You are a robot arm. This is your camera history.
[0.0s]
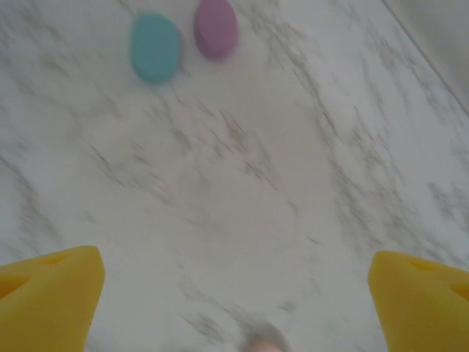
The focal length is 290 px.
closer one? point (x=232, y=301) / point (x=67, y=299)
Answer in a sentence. That's point (x=67, y=299).
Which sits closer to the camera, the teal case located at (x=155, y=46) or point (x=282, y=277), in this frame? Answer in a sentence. The teal case located at (x=155, y=46) sits closer.
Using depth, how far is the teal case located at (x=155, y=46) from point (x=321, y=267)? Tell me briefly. Around 268 mm.
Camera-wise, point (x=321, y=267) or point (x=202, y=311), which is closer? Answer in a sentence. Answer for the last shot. Point (x=202, y=311) sits closer.
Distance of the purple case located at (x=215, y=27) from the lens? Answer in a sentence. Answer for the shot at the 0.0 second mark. I'd estimate 271 mm.
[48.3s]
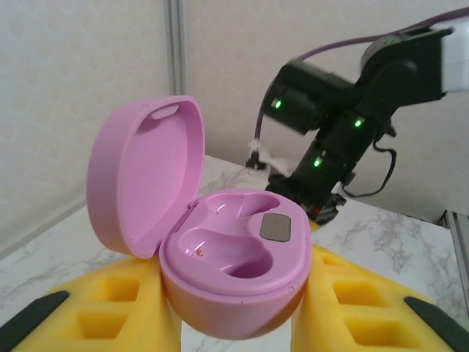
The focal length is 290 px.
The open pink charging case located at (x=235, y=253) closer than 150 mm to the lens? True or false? True.
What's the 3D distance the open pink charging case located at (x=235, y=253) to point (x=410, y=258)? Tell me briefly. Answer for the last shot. Approximately 569 mm.
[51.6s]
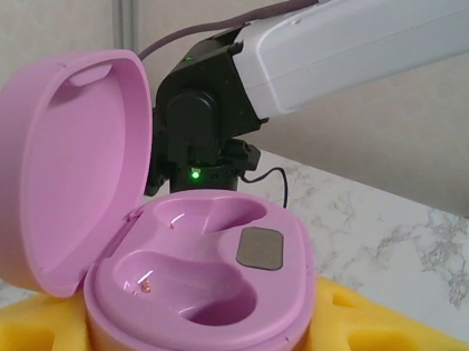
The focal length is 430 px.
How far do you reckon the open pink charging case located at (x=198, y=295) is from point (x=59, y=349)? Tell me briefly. Around 28 mm, point to point.
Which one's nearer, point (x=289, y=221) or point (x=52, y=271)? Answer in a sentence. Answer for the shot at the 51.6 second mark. That would be point (x=52, y=271).
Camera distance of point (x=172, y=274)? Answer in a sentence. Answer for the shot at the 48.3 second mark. The camera is 64 mm from point (x=172, y=274).
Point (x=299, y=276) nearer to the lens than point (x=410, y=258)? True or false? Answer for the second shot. True.
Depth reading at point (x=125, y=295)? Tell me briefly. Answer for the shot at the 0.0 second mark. Close to 225 mm.
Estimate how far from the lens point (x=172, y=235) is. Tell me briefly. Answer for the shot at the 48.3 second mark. Looks like 76 mm.
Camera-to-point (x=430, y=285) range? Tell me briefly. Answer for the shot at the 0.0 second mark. Maybe 69 mm.
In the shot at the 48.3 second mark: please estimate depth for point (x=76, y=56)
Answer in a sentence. Point (x=76, y=56) sits about 523 mm away.
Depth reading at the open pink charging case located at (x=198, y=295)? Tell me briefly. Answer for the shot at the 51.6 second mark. 84 mm.
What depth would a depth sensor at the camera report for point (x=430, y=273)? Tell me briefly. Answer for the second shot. 496 mm, roughly.
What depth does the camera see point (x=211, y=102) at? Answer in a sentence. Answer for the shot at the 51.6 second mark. The camera is 276 mm from point (x=211, y=102).
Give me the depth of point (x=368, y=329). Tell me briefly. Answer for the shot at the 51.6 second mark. 74 mm or so.
